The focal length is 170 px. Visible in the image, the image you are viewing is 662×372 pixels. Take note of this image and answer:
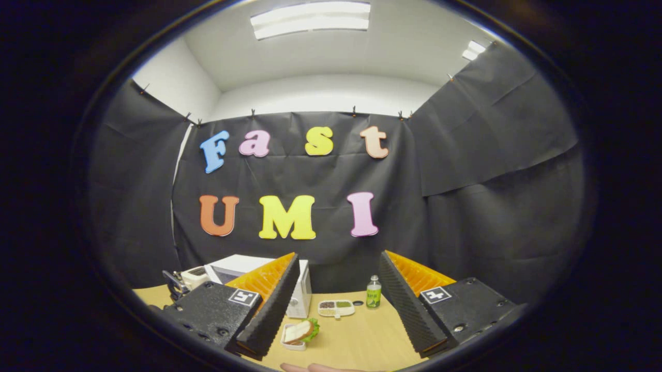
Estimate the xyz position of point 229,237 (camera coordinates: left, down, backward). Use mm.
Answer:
(660, 353, -872)

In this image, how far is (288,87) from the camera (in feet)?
5.092

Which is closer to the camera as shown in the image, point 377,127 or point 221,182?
point 221,182

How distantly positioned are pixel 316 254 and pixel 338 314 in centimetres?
44.9

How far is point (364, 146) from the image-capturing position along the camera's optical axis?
43.08 inches

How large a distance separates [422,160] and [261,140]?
1119 millimetres

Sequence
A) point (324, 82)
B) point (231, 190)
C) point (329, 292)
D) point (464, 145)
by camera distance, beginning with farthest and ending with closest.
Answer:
point (324, 82)
point (231, 190)
point (329, 292)
point (464, 145)

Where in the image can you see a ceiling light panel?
(310, 19)

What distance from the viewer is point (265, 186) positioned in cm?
101.2

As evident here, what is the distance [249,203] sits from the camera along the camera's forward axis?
96.5cm

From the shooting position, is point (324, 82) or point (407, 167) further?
point (324, 82)

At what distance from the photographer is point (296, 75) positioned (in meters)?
1.669

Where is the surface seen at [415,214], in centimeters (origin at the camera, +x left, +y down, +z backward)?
(-50.6, 17.1, -91.5)

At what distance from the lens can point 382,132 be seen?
3.694 ft

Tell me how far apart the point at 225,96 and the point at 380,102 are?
1.904 metres

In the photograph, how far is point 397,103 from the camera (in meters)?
1.592

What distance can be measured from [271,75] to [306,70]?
1.546 ft

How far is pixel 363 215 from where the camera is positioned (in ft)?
3.163
